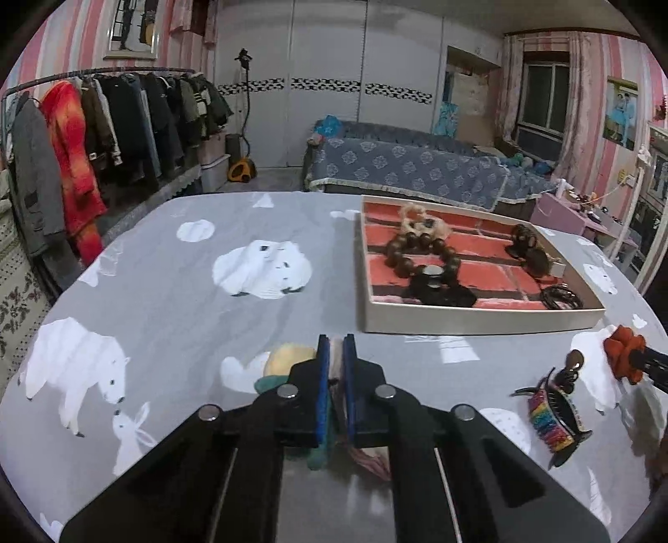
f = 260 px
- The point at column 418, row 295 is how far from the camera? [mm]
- It's 226 mm away.
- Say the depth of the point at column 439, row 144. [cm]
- I'd say 267.0 cm.
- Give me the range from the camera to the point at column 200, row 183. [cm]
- The point at column 200, row 183 sits about 222.2 cm away.
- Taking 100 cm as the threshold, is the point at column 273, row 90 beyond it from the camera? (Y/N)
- Y
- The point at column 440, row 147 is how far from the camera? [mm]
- Close to 2590 mm.
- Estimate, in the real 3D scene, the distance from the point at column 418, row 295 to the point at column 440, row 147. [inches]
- Just about 119.7 in.
